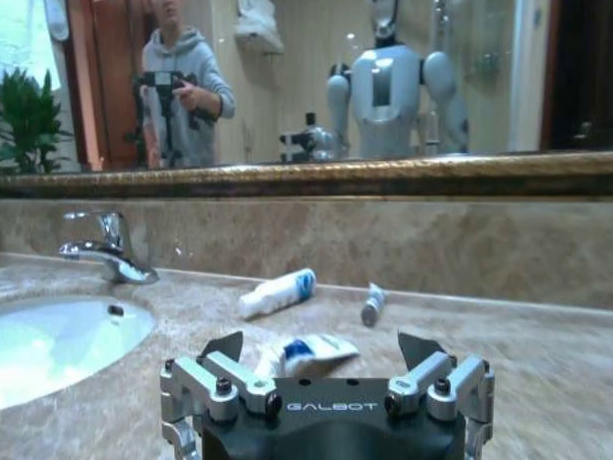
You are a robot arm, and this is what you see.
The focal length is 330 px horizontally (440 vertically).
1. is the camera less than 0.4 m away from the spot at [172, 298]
no
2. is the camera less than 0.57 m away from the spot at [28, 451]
yes
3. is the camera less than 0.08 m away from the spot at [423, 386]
no
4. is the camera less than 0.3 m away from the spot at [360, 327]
no
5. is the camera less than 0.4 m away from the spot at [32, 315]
no
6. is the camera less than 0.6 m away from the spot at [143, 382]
yes
